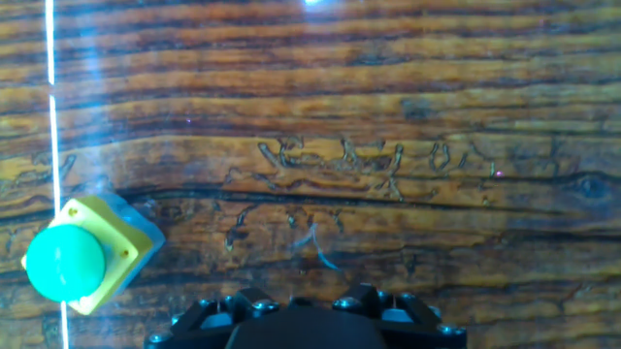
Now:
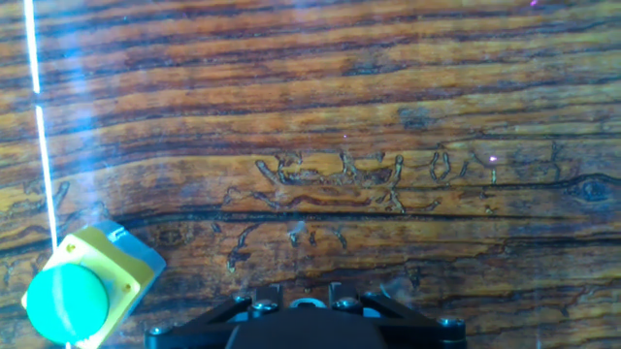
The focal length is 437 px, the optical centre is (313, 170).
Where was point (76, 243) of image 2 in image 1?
[78, 208]
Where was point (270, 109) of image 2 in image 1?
[275, 94]
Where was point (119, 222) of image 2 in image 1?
[122, 196]
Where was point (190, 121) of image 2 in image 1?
[197, 102]
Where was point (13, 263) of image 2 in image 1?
[16, 230]
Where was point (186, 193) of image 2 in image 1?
[189, 171]
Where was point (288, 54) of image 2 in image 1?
[295, 43]
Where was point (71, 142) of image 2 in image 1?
[80, 117]
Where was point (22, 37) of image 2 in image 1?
[41, 15]
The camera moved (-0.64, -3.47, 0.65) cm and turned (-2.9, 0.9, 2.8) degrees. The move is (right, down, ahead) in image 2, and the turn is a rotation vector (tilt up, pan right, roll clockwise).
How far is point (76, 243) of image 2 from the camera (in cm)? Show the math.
Match in image 1: (78, 208)
Lens distortion: small
Corrected for the turn = (78, 208) rotated by (2.9, -0.9, -2.8) degrees = (72, 198)
Disparity in y = 198 - 243 = -45 px
Pixels from centre = 198 - 170 = 28 px
Depth = (focal length × move down - pixels from centre × move ahead) / disparity = (437 × (-3.47) - 28 × 0.65) / (-45) = (-1516.39 - 18.2) / (-45) = -1534.59 / (-45) = 34.1 cm
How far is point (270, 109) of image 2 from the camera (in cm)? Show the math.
Match in image 1: (275, 94)
Lens distortion: small
Corrected for the turn = (275, 94) rotated by (2.9, -0.9, -2.8) degrees = (263, 73)
Disparity in y = 73 - 109 = -36 px
Pixels from centre = 73 - 170 = -97 px
Depth = (focal length × move down - pixels from centre × move ahead) / disparity = (437 × (-3.47) - (-97) × 0.65) / (-36) = (-1516.39 - (-63.05)) / (-36) = -1453.34 / (-36) = 40.4 cm
